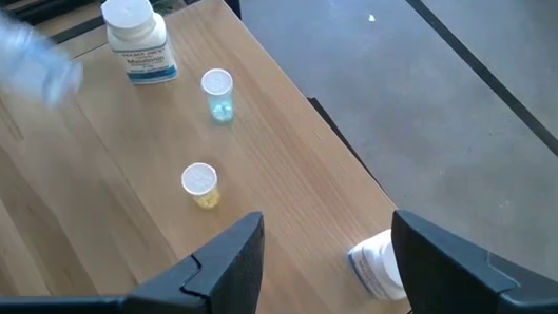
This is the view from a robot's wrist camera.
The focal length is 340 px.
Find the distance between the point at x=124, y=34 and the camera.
Approx. 29.6cm
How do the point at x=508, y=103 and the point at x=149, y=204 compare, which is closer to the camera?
The point at x=149, y=204
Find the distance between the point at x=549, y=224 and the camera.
Approx. 139.5cm
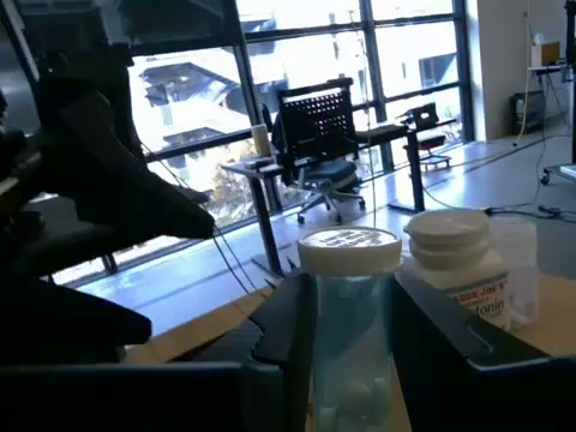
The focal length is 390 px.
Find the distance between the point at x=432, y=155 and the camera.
Approx. 436.4cm
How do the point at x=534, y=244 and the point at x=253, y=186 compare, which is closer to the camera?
The point at x=534, y=244
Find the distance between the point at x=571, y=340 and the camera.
Approx. 20.6cm
